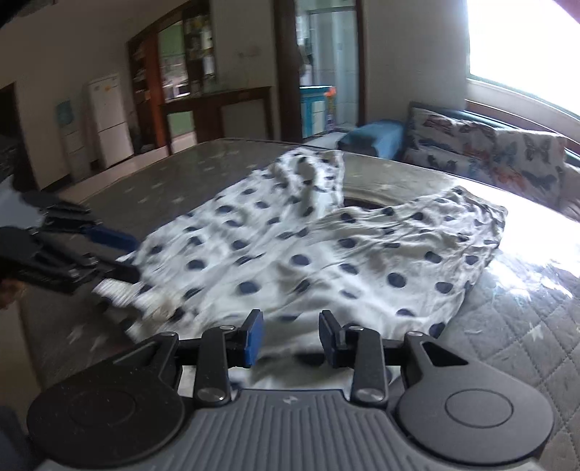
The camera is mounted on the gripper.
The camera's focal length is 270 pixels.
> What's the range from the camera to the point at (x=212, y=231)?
Its depth is about 13.1 in.
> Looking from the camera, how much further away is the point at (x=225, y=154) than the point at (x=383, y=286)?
15.5 in more distance.
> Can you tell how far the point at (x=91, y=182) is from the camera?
Estimated at 109.5 in.
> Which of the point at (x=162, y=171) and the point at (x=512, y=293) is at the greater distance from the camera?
I think the point at (x=162, y=171).
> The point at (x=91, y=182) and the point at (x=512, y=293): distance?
The distance is about 157.1 in.
